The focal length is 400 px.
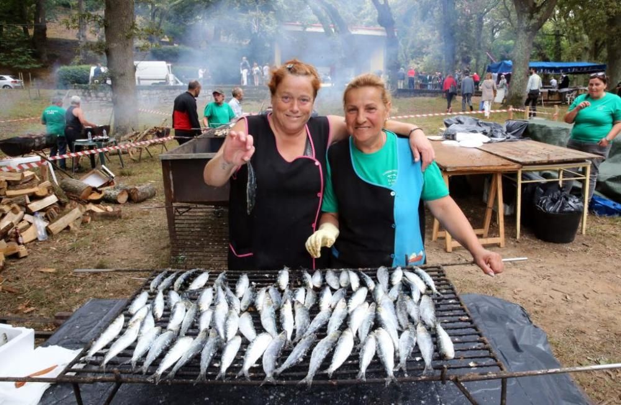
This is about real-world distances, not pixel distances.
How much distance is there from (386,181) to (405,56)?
46.4 m

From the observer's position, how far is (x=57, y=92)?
21.7 metres

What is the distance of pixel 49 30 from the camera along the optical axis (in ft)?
139

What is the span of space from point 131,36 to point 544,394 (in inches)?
541

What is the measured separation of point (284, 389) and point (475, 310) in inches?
69.1

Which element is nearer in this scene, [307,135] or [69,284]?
[307,135]

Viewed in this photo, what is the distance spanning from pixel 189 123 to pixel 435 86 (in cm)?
2872

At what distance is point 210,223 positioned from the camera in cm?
646

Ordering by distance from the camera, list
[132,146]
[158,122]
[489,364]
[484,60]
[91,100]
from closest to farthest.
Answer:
[489,364]
[132,146]
[158,122]
[91,100]
[484,60]

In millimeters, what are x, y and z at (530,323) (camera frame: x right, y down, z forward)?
(1612, 885, 2914)

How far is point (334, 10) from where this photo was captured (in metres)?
22.5

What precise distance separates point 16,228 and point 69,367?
5704 mm

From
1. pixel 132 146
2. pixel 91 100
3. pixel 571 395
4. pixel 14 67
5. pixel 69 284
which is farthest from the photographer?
pixel 14 67

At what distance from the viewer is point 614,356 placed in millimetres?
3615

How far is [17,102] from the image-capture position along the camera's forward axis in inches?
818

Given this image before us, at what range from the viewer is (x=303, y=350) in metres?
1.87

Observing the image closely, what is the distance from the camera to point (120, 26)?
12211mm

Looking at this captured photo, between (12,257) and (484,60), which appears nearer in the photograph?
(12,257)

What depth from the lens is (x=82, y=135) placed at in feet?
35.2

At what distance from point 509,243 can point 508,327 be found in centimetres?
369

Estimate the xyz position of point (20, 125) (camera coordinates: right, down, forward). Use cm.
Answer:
(-1136, -303, 1561)

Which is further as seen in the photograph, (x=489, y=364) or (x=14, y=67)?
(x=14, y=67)

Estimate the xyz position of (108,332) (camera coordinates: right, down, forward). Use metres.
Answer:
(-1.02, 0.65, 2.00)
